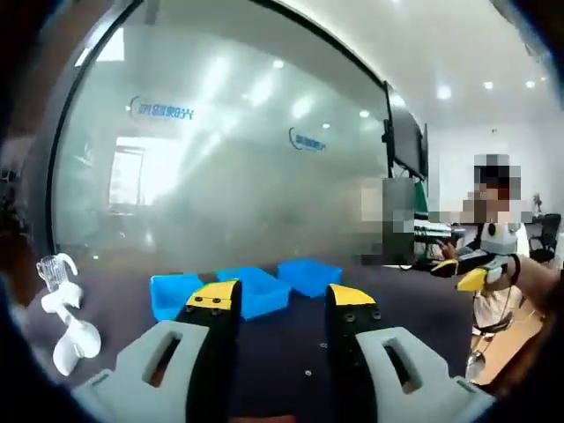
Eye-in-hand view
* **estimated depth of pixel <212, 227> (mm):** 586
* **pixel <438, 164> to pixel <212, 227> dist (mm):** 3738
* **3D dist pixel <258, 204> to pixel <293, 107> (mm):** 478
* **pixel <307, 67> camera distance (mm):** 854
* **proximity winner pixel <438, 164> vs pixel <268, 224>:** pixel <268, 224>
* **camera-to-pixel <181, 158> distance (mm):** 513
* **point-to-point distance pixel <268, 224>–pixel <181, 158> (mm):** 400
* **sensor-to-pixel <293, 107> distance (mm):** 792
